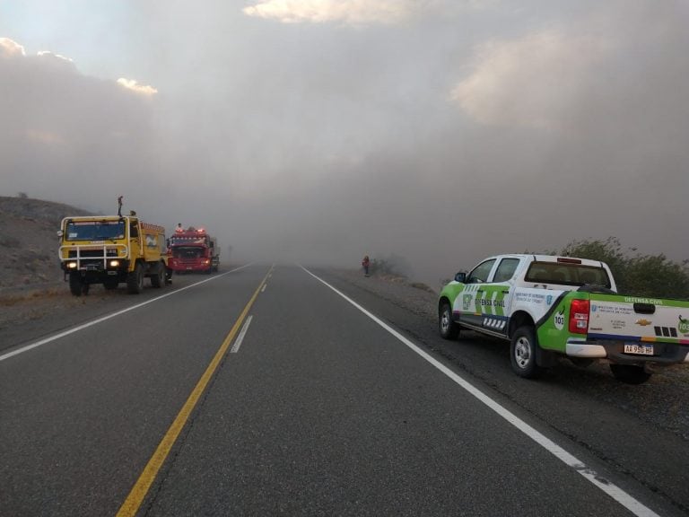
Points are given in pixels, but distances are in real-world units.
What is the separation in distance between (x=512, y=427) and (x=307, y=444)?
2054mm

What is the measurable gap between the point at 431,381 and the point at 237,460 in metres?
3.15

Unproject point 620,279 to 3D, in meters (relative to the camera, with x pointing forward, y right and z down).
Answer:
(17.16, 10.47, 0.80)

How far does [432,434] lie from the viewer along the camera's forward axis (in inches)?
168

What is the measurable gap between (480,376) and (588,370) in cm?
214

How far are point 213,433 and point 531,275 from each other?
17.7ft

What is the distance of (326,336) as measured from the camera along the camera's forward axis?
362 inches

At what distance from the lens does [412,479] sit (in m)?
3.41

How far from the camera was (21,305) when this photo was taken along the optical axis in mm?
14461

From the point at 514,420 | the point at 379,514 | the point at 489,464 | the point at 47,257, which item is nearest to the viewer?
the point at 379,514

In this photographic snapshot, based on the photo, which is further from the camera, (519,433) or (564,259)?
(564,259)

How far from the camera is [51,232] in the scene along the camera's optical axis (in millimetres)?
40656

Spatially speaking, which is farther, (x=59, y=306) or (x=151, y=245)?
(x=151, y=245)

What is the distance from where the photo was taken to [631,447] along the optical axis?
162 inches

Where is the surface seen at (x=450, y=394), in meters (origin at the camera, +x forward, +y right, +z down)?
(5.52, 1.30, 1.66)

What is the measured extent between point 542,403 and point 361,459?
2668mm

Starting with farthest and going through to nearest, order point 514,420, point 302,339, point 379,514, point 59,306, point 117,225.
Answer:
point 117,225
point 59,306
point 302,339
point 514,420
point 379,514

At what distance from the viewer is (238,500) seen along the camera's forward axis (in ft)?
10.1

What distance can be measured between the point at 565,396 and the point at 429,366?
1.91m

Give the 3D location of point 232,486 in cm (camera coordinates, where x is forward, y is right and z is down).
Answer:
(328, -81, 165)

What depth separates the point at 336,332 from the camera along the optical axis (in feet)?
31.6

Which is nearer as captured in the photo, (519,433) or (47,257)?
(519,433)

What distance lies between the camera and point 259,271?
3781 cm
